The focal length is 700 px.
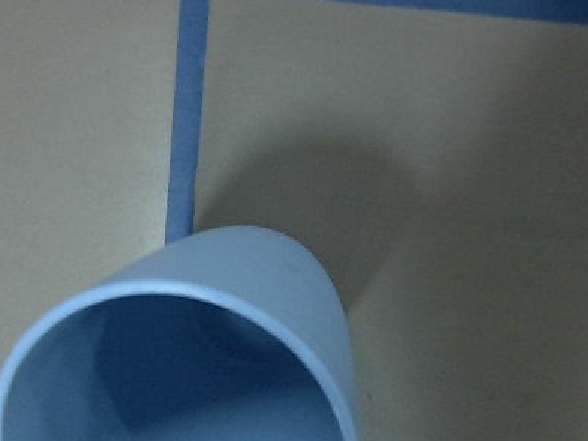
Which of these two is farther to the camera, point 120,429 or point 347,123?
point 347,123

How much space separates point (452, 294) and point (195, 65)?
0.12 meters

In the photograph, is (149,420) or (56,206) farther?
(56,206)

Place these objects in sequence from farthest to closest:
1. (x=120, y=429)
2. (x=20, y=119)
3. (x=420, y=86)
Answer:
(x=20, y=119), (x=420, y=86), (x=120, y=429)

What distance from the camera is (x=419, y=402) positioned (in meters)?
0.24

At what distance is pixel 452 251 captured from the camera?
0.23m

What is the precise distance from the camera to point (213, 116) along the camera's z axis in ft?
0.77

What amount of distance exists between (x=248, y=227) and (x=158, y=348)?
51mm

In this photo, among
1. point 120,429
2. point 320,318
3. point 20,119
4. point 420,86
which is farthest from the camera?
point 20,119

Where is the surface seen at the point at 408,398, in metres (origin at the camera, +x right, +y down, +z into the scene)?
(0.041, 0.063, 0.245)

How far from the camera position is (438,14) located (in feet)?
0.72

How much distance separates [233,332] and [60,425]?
0.09 m

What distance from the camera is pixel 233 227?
0.24 m

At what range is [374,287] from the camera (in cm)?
23.9

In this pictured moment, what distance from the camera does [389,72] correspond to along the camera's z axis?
0.22 metres

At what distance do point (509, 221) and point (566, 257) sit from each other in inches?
0.87

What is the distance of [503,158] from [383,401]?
0.09 metres

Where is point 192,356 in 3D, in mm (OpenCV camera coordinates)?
(-35, 47, 237)

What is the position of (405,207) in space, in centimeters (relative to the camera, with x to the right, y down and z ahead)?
(3.7, -0.4, 23.2)

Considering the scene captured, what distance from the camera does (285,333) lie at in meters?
0.14

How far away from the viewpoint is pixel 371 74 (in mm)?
225

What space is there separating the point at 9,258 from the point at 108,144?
2.30 inches
